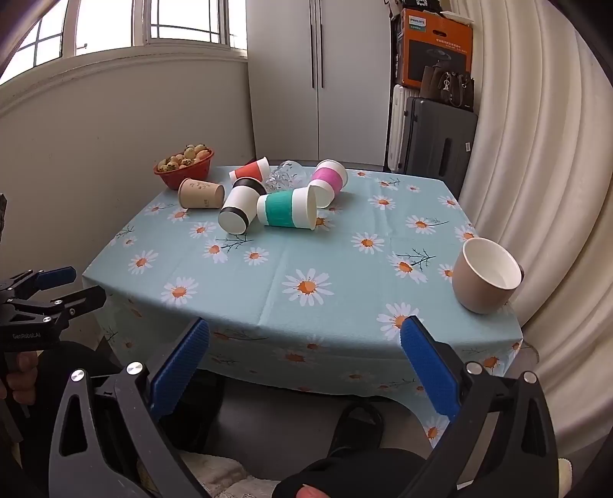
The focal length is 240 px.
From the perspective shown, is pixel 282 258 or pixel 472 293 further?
pixel 282 258

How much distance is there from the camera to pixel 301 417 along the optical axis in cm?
51.1

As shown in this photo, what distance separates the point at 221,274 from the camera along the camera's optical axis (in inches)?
13.15

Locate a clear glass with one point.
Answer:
(285, 176)

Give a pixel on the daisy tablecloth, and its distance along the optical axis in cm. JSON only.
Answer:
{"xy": [299, 268], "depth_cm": 33.9}

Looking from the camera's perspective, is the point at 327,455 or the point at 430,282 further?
the point at 327,455

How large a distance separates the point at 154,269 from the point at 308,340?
0.28m

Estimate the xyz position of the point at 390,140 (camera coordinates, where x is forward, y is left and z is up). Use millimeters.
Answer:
(1450, -621, 815)

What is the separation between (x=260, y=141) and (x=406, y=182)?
1.45 meters

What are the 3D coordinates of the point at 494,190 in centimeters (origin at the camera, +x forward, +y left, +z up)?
(80.8, -90.5, 30.5)

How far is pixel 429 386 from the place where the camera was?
2.91 inches

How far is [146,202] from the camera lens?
0.80 metres

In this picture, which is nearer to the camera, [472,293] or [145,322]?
[472,293]

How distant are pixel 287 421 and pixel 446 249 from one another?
1.813 ft

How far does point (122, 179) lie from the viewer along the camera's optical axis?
2.118ft

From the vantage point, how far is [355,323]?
0.874 feet

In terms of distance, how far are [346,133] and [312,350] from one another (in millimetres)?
1627

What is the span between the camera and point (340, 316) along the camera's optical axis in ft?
0.90

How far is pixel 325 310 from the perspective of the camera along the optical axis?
28.2 cm
